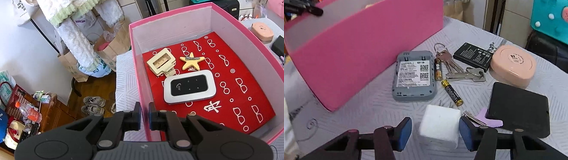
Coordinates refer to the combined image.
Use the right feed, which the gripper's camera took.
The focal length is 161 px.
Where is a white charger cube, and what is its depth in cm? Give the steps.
Position in the image: (439, 126)
Endpoints: (436, 146), (443, 107)
Span in pixels = √((443 − 436)² + (146 − 107)²) = 40 px
Physical span ≈ 4.4 cm
Distance = focal length × physical span ÷ span in pixels = 161 × 4.4 ÷ 40 = 17.7 cm
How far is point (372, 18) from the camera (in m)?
0.187
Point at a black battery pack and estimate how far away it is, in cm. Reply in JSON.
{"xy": [472, 55], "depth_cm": 26.8}
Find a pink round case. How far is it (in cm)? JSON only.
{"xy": [513, 64], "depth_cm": 22.1}
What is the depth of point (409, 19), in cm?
24.4
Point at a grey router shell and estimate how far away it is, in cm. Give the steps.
Position in the image: (413, 77)
Endpoints: (394, 77), (434, 75)
Span in pixels = √((434 − 394)² + (77 − 75)²) = 40 px
Physical span ≈ 6.0 cm
Distance = focal length × physical span ÷ span in pixels = 161 × 6.0 ÷ 40 = 24.1 cm
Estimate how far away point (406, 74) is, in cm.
24.1
